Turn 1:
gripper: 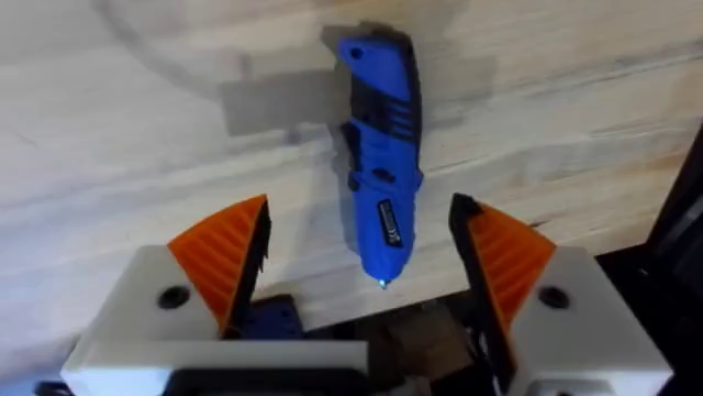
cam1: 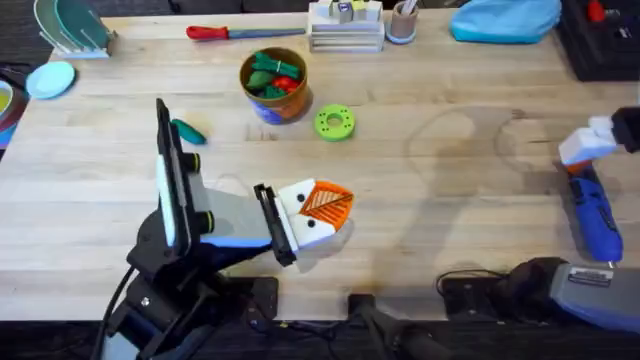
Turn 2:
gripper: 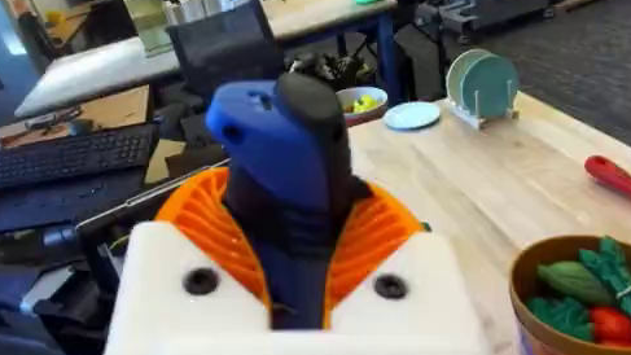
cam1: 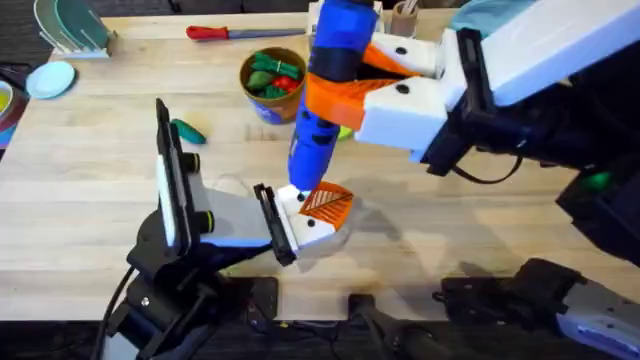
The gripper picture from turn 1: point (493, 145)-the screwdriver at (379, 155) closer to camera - the screwdriver at (379, 155)
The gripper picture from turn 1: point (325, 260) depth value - 36.1 cm
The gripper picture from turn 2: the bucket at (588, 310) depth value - 46.8 cm
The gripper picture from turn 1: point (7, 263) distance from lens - 29.0 cm
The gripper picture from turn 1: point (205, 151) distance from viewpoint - 27.1 cm
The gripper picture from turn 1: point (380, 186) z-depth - 27.3 cm
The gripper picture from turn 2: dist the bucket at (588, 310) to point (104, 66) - 245.1 cm
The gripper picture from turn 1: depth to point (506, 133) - 32.0 cm
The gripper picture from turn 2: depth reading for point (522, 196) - 71.2 cm
